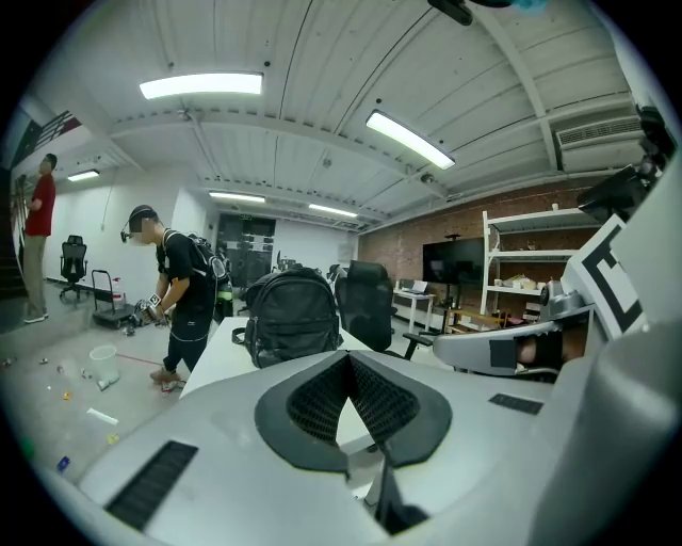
Operator: Give me the direct distance from the spot at column 438, row 270 to the spot at column 207, row 175.
A. 1.4m B. 3.2m C. 2.1m D. 5.0m
Robot: D
Operator: Give me the direct distance from the spot at column 303, row 183 to the spot at column 400, row 348.
A. 1.0m B. 1.9m C. 3.6m D. 0.5m
Robot: C
Operator: Give me the direct distance from the spot at column 331, row 259 to the spot at column 372, row 332.
A. 1.7m B. 2.7m C. 1.1m D. 4.1m
Robot: D
